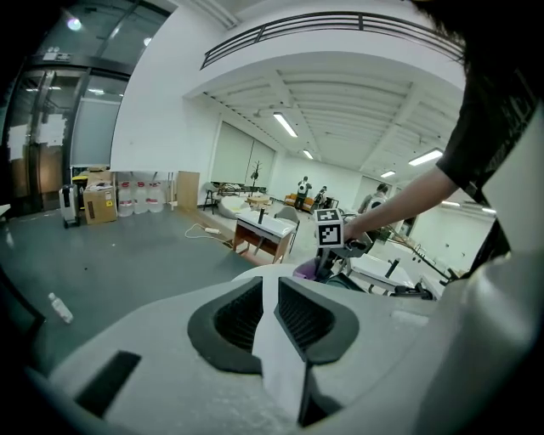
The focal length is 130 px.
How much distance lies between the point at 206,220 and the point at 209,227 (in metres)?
0.359

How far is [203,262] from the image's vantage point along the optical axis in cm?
117.0

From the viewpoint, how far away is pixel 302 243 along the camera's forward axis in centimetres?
277.6

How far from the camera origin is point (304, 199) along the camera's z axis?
4.881 meters

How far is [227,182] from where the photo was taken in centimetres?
388.0

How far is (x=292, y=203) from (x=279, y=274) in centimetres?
478.9

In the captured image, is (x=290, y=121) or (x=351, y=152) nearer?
(x=290, y=121)

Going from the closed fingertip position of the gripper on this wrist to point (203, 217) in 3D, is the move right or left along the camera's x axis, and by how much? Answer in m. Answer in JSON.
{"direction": "left", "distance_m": 1.457}

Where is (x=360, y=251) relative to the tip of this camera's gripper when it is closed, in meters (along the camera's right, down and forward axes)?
(0.218, 0.041, 0.177)

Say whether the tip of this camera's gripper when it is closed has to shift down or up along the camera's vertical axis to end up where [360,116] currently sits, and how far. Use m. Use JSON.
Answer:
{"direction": "up", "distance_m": 1.845}

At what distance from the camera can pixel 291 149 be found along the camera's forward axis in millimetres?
4787

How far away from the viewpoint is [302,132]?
3327 mm

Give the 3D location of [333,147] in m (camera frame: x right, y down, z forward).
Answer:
(1.965, -2.194, 3.675)

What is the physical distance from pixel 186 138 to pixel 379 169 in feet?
19.532

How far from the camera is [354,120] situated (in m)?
1.963

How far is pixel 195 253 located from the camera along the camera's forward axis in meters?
1.256

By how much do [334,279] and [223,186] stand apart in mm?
3699

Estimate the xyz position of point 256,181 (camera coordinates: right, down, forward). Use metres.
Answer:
(-0.693, -1.363, 5.118)

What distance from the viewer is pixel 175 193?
2.454 m

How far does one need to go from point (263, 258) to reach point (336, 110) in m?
2.850

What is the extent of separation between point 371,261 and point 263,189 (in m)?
4.923

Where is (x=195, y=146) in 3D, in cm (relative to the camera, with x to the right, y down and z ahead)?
(-182.4, -159.3, 251.9)

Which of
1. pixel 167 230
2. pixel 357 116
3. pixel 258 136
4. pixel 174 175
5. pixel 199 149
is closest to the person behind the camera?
pixel 167 230

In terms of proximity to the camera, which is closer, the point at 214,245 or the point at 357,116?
the point at 214,245

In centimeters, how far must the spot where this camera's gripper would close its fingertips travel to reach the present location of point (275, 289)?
31.2

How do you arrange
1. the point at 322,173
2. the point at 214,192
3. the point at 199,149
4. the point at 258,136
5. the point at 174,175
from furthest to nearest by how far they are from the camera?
the point at 322,173, the point at 258,136, the point at 214,192, the point at 199,149, the point at 174,175

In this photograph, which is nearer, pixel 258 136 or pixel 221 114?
pixel 221 114
